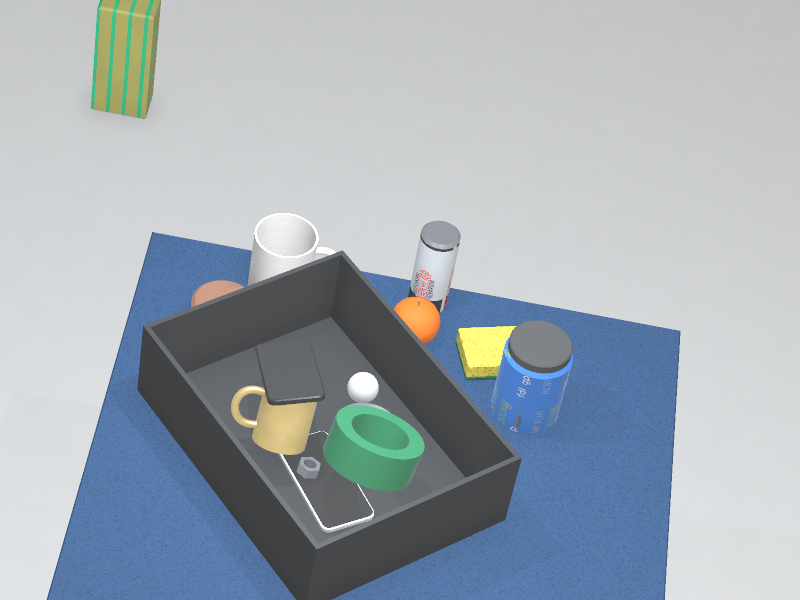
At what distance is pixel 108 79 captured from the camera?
179.08 inches

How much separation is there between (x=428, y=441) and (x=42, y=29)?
1.92 m

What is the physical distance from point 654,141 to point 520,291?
532 millimetres

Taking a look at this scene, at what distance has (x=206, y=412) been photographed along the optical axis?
9.720 feet

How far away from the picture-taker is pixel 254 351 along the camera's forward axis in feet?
10.48

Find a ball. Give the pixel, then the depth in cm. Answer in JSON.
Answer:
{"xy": [362, 387], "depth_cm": 307.7}

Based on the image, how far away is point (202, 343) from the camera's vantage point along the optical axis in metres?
3.13

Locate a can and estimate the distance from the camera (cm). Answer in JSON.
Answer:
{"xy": [435, 263], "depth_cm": 321.3}

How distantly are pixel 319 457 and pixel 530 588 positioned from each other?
316 millimetres

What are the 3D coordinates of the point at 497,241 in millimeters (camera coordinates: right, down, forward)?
(180, -108, 4511)

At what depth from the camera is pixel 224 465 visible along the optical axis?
297.0 cm

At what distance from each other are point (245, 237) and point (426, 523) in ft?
5.13

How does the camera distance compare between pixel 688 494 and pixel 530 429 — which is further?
pixel 688 494

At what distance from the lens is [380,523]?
287.6 centimetres

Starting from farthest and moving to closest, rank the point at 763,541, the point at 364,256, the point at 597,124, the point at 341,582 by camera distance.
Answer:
the point at 597,124
the point at 364,256
the point at 763,541
the point at 341,582

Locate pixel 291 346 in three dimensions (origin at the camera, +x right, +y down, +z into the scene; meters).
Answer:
(-0.137, 0.059, 3.088)

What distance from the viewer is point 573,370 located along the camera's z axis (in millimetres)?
3253

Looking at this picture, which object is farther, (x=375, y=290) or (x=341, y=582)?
(x=375, y=290)

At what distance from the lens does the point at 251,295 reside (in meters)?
3.12
